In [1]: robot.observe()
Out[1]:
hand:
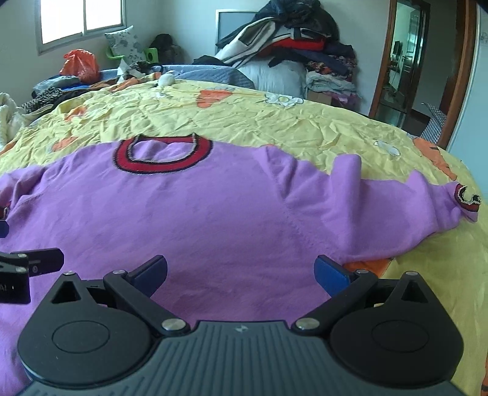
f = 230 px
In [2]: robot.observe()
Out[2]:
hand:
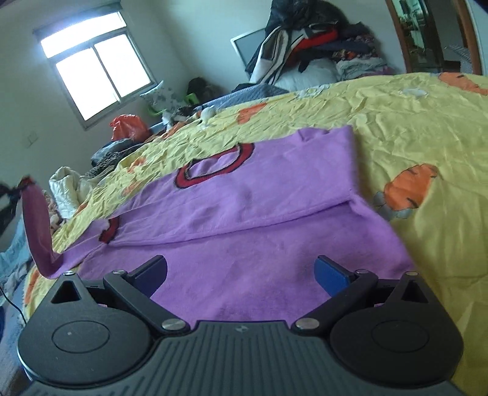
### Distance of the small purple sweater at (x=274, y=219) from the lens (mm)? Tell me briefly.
Maybe 225 millimeters.

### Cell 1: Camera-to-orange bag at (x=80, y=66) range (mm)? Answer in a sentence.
I'd estimate 1032 millimeters.

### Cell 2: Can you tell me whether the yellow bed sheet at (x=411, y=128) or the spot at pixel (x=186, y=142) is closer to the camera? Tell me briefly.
Should be the yellow bed sheet at (x=411, y=128).

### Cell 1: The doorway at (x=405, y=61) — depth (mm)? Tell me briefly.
2661 millimeters or so.

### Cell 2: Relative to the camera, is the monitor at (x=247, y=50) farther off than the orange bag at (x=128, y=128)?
yes

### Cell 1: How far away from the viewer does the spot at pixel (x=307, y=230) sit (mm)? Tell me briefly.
About 232 millimeters.

